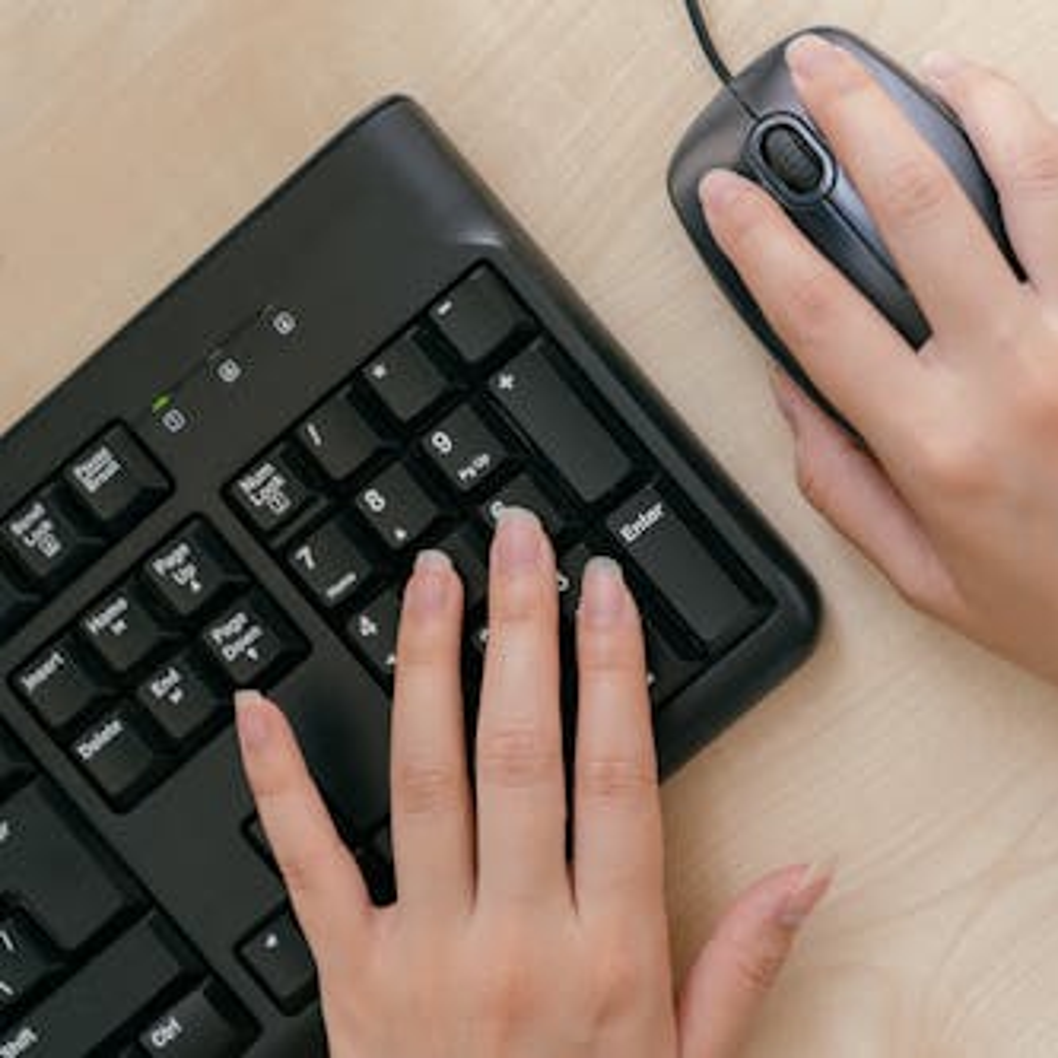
What's the distance from my viewpoint to the keyboard key at (560, 424)? Tell me briefly. Answer: About 27.1 in from the camera.
What's the distance from my viewpoint to the point at (1034, 608)? Tell me briefly. Answer: About 27.2 in from the camera.
What's the distance from my viewpoint to the black computer mouse at (814, 182)? Tell me briefly. Answer: About 27.0 in from the camera.
What's the distance from my viewpoint to the number pad at (462, 478)? Tell me briefly. Answer: About 27.0 in from the camera.
What's the distance from my viewpoint to the point at (128, 287)? Tell me briefly. Answer: About 28.3 in from the camera.
What's the distance from my viewpoint to the point at (490, 827)? Tell me briefly. Answer: About 27.1 in from the camera.
How far away does the point at (233, 252) sit from the point where this was shot? Answer in a sentence. Answer: I'd say 27.5 in.
In the actual world, the black computer mouse at (814, 182) is how far from the keyboard key at (560, 424)? Tell me briefly. Answer: Just about 3.0 in.
